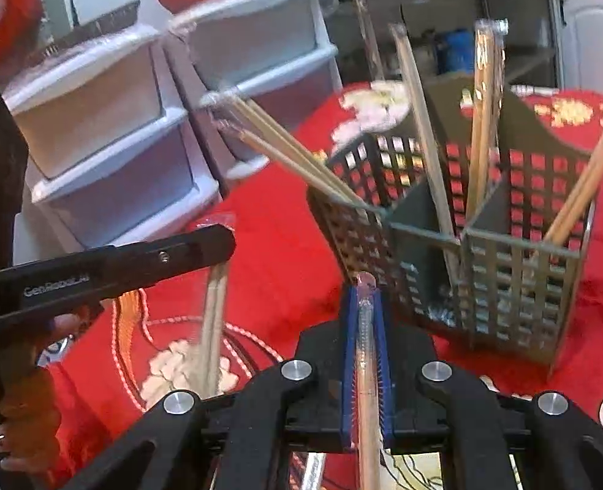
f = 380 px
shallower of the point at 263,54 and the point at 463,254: the point at 463,254
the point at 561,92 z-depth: 18 in
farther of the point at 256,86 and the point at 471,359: the point at 256,86
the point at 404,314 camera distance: 11 in
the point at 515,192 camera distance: 8 in
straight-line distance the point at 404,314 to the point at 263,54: 24 in
